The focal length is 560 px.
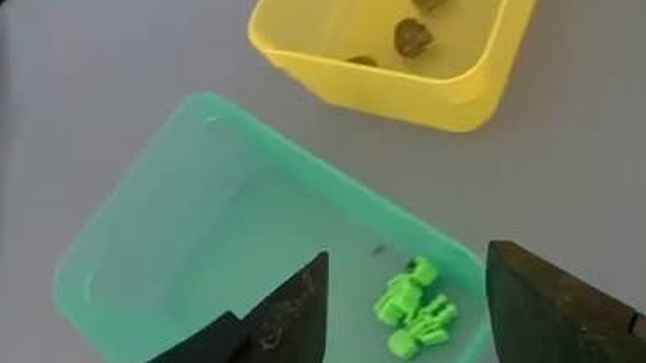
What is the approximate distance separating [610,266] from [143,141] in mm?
291

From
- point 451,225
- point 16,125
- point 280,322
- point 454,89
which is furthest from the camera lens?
point 16,125

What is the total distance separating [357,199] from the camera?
25.0 centimetres

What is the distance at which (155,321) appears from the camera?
31.2 cm

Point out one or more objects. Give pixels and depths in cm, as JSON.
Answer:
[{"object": "teal bin", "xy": [220, 252], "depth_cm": 32.0}]

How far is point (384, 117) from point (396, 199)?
50 millimetres

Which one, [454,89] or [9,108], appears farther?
[9,108]

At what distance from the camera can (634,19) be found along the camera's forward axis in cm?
27.3

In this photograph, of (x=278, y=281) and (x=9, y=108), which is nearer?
(x=278, y=281)

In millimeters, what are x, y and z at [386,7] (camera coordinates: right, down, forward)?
(39, -106, 335)

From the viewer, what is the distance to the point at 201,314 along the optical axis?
0.311m

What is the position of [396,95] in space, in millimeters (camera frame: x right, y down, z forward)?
(36, -42, 265)

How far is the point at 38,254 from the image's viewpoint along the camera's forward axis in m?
0.378

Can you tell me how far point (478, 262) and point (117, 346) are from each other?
0.172 m

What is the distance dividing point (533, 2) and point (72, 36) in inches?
13.83

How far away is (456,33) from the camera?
30.9 centimetres

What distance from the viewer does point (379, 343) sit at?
266 millimetres

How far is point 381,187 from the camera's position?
0.295 metres
